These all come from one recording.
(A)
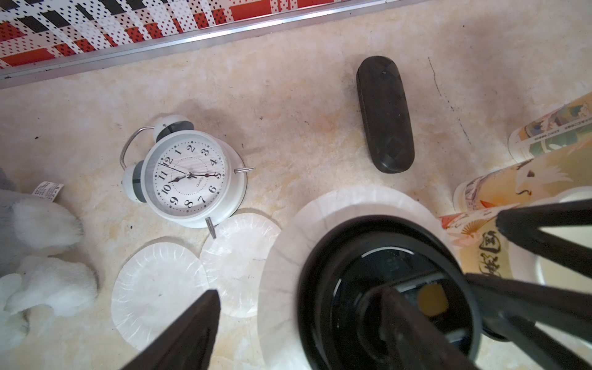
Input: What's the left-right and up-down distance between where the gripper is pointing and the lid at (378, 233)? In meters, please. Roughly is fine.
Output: right 0.04 m, up 0.02 m
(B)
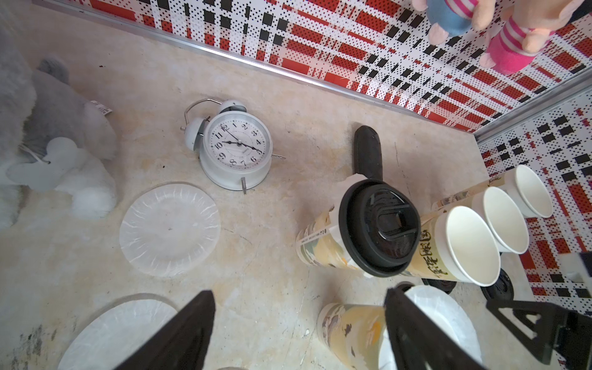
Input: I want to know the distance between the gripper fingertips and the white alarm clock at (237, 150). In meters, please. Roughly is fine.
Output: about 0.26 m
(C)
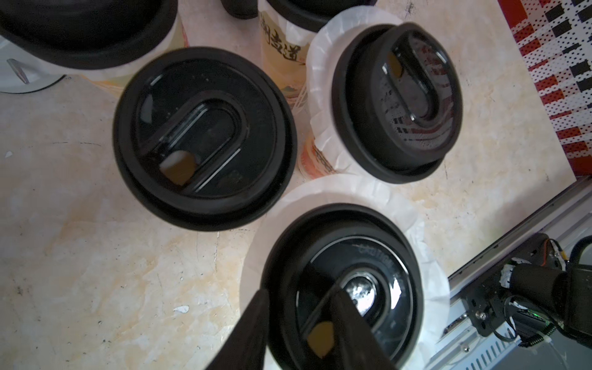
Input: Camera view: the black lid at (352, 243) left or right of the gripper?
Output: right
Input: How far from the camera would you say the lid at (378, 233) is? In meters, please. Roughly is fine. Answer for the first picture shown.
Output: about 0.10 m
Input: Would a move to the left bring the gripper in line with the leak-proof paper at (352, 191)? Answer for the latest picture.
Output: nope
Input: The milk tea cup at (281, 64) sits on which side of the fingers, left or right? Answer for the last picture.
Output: left
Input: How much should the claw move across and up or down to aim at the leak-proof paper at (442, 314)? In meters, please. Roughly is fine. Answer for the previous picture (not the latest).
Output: right 0.13 m, down 0.10 m
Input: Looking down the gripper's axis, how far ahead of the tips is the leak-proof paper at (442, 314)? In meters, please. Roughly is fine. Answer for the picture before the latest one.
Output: about 0.06 m
